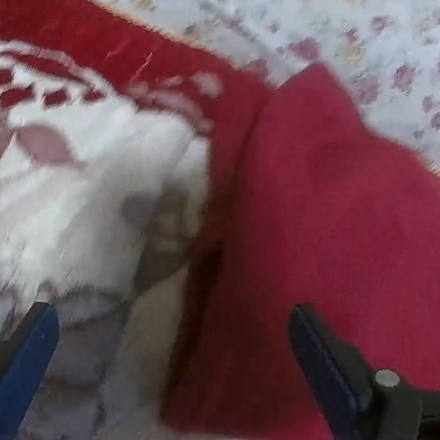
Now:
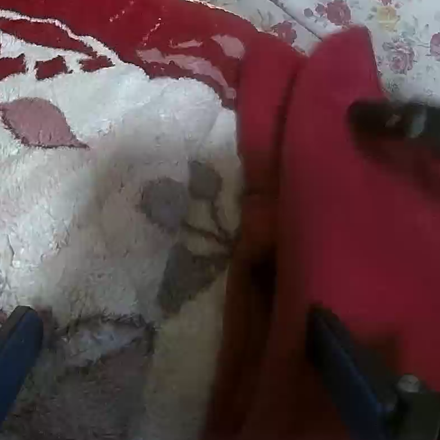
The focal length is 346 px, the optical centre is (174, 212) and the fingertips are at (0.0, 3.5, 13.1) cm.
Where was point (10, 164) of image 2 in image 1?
[22, 177]
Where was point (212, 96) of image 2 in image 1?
[187, 127]
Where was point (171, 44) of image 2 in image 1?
[157, 81]
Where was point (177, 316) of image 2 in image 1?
[147, 294]
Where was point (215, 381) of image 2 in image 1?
[175, 347]
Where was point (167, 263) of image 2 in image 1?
[141, 255]
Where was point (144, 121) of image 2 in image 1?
[130, 147]
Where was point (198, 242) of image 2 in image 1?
[165, 242]
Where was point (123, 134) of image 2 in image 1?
[113, 156]
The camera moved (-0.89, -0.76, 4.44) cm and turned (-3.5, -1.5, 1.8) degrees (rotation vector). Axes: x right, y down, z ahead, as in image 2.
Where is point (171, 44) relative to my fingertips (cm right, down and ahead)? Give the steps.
Match in image 1: (157, 81)
Lens distortion: too large to triangulate
Depth by eye ≈ 21.8 cm
Right of the camera ≈ -0.2 cm
Down from the camera ≈ -11.5 cm
From the fingertips = (right, down, depth) − fingertips = (-0.2, -11.5, 21.8) − (0.0, 3.5, 13.1) = (-0.2, -15.0, 8.7) cm
If I closed now, would that point be between the fingertips? no
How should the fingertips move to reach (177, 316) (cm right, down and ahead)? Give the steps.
Match in image 1: (147, 294)
Lens distortion: small
Corrected for the turn = (147, 294) rotated by (3.5, 1.5, -1.8) degrees = (159, 273)
Shift in y = 273 − 316 = -43 px
Pixels from centre = 273 − 212 = 61 px
Depth = (focal length × move down − pixels from centre × move ahead) ÷ shift = (346 × (-0.76) − 61 × 4.44) ÷ (-43) = (-262.96 − 270.84) ÷ (-43) = -533.8 ÷ (-43) = 12.4 cm
Right of the camera = (x − centre x) × depth ÷ focal length = (177 − 174) × 12.4 ÷ 346 = 0.1 cm
Down from the camera = (y − centre y) × depth ÷ focal length = (316 − 212) × 12.4 ÷ 346 = 3.7 cm
From the fingertips = (right, down, depth) − fingertips = (0.1, 3.7, 12.4) − (0.0, 3.5, 13.1) = (0.1, 0.2, -0.7) cm
If I closed now, would that point be between the fingertips? yes
